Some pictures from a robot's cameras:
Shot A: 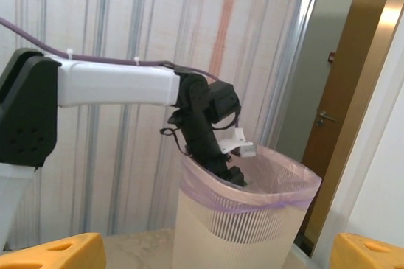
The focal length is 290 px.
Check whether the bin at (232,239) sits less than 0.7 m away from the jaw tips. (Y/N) Y
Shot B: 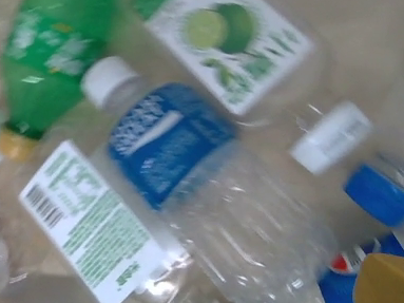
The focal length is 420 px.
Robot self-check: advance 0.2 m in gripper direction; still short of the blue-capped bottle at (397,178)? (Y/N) N
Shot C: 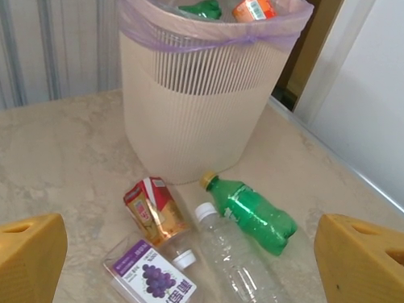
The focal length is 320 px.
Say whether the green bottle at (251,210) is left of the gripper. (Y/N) N
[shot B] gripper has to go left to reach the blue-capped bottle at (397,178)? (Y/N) N
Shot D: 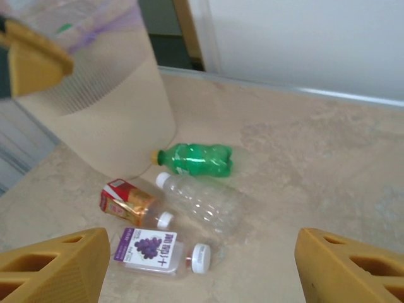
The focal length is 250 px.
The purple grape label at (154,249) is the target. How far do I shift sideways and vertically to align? Go 0.071 m left and 0.227 m down.
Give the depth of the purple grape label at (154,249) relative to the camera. Roughly 0.370 m.
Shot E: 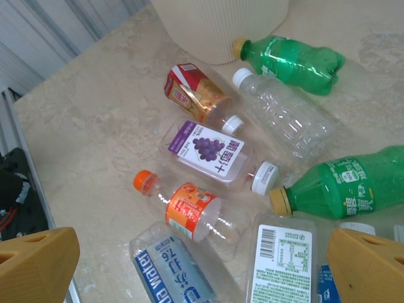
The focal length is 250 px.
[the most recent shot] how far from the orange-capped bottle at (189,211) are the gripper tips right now About 0.182 m from the orange-capped bottle at (189,211).
